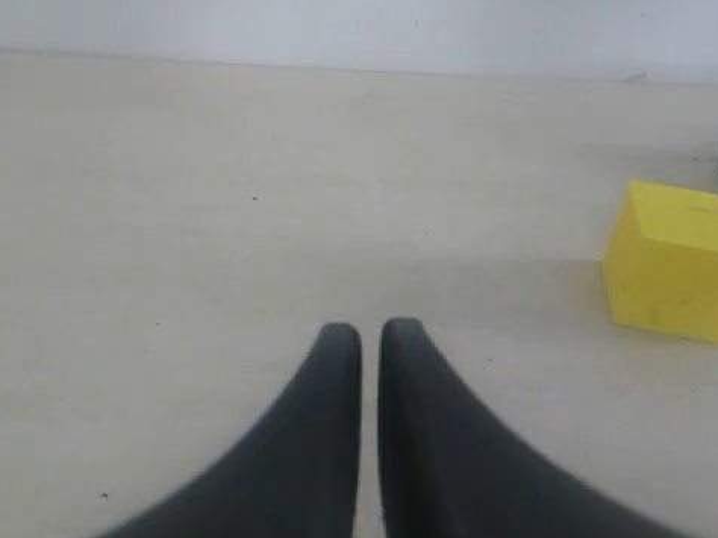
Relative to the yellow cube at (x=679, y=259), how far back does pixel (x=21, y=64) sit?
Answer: Approx. 0.216 m
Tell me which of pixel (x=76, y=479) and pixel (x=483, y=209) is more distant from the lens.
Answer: Pixel (x=483, y=209)
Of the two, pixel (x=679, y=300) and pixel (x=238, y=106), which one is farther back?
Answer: Pixel (x=238, y=106)
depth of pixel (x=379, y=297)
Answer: Approx. 0.419 m
